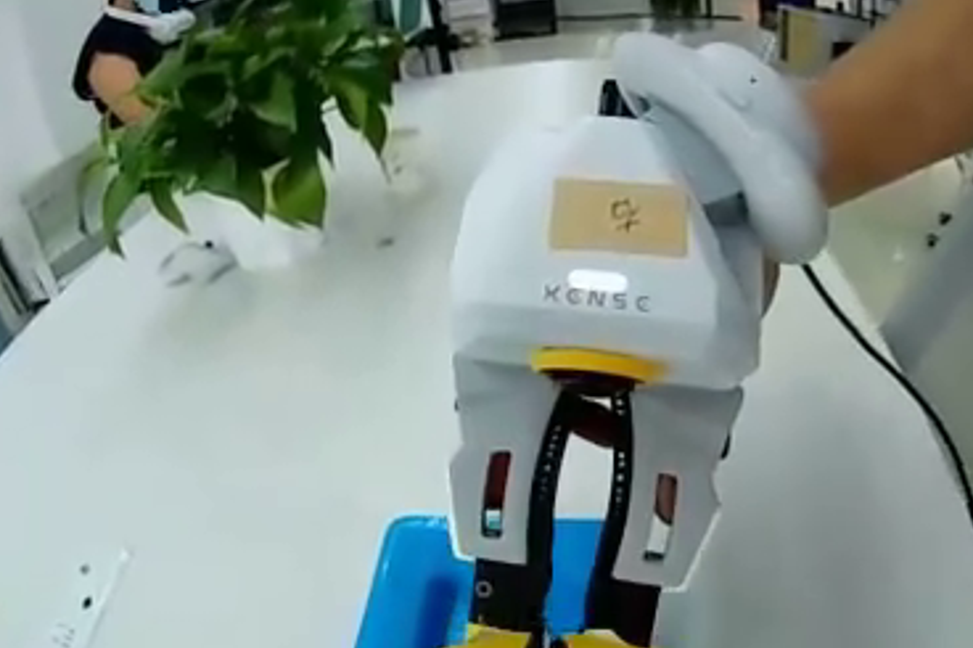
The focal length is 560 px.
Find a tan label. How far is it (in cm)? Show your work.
Pixel: (620, 215)
Edges: (552, 212), (686, 221)
Apparent size = sqrt((686 - 552)^2 + (221 - 212)^2) = 134 px
True size: about 2.5 cm
Distance = focal length * true size / apparent size = 560 * 2.5 / 134 = 10.4 cm
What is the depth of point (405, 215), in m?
0.670
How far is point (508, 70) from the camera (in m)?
1.458
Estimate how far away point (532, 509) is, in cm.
16.4
